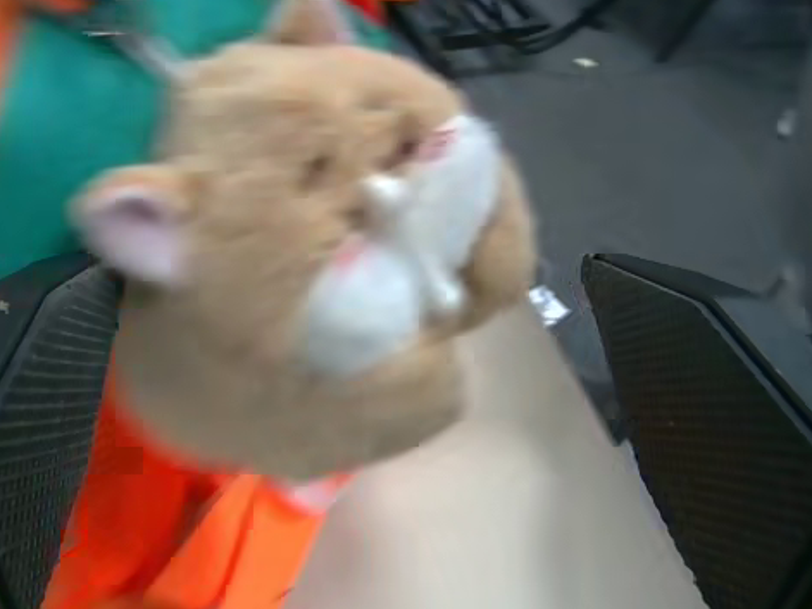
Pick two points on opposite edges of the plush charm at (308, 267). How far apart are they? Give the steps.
Physical size: about 6.5 cm
Edges: (161, 146), (463, 395)
Size in pixels = sqrt((463 - 161)^2 + (395 - 146)^2) = 391 px
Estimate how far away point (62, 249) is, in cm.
10.4
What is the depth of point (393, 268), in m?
0.103
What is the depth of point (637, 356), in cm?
9.2
